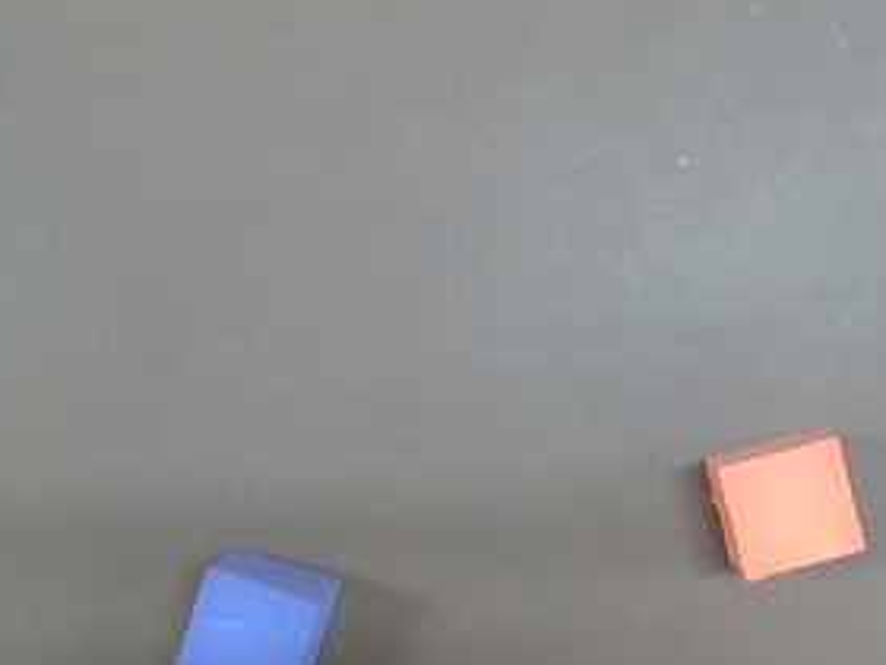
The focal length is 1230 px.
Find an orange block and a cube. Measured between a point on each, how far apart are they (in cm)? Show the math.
Orange block: at (779, 492), depth ≈ 60.4 cm
Cube: at (261, 609), depth ≈ 61.0 cm
Gap across the image ≈ 26.4 cm
Depth gap = 61.0 − 60.4 = 0.6 cm
Straight-line distance = √(gap across the image² + depth gap²) = √(26.4² + 0.6²) = 26.4 cm
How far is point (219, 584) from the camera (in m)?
0.610
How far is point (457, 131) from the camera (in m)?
0.648
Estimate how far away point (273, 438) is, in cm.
66.2
